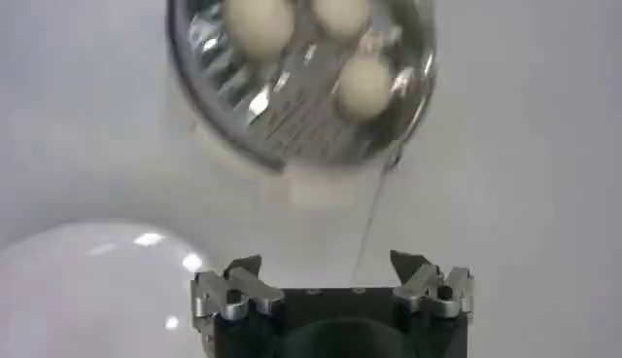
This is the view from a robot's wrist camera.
Input: What's the range from the camera to the spot at column 169, row 101 (inches)? A rough figure will do. Don't use digits.
Output: seventeen inches
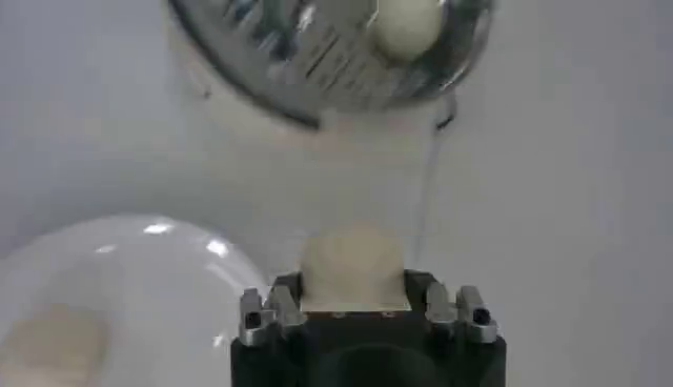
Input: What's the range from the camera to the spot at column 87, row 17 (inches)? A rough figure will do. Don't use digits.
Output: fourteen inches
